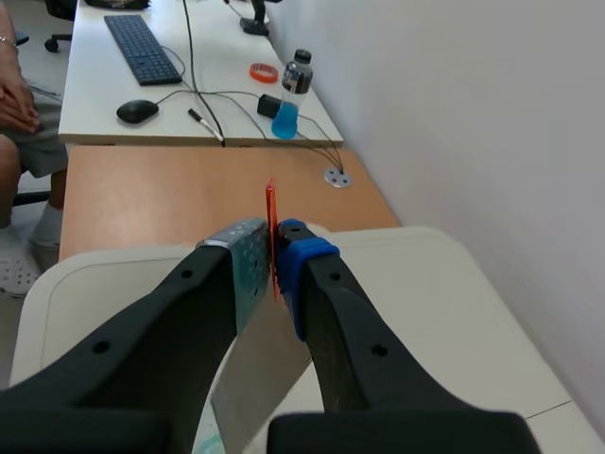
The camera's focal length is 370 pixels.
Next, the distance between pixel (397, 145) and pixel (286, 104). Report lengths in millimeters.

301 millimeters

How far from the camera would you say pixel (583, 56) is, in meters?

The camera is 0.508 meters from pixel (583, 56).

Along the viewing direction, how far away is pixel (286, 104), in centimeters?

About 95.1 centimeters from the camera.

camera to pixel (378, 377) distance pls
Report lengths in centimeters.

About 5.9 centimeters.

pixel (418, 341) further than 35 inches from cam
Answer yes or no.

No.

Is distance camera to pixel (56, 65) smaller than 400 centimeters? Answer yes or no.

Yes.

